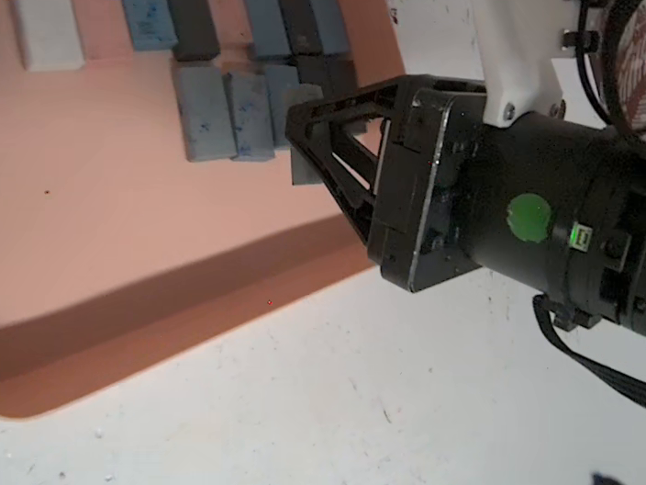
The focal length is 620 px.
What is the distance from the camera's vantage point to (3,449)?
0.244 metres

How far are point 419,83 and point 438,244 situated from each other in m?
0.054

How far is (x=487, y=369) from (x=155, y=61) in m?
0.300

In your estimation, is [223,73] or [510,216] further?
[223,73]

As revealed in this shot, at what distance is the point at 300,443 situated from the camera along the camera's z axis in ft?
1.118

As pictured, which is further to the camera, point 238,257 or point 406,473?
point 406,473

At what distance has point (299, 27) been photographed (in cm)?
35.6

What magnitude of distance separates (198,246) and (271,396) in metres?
0.083

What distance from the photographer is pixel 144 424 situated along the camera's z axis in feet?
0.933

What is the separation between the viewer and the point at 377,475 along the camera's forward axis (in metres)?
0.374

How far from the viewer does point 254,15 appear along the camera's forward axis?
1.102 feet

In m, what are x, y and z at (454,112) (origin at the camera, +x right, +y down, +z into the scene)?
(0.043, -0.041, 0.204)

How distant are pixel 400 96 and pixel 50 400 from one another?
0.533 ft

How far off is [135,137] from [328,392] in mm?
168

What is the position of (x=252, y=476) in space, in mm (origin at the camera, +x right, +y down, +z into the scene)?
(-36, 105, 319)

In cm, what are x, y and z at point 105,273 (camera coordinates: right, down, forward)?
(-9.9, 1.2, 27.6)

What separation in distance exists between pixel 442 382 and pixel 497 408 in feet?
0.194

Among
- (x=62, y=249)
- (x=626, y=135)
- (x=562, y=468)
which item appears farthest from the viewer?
(x=562, y=468)

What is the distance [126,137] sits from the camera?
287 mm

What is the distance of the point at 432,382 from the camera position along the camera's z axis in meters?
0.415

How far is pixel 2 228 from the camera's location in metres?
0.248

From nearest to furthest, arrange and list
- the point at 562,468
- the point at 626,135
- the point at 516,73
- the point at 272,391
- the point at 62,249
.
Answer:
the point at 626,135
the point at 516,73
the point at 62,249
the point at 272,391
the point at 562,468
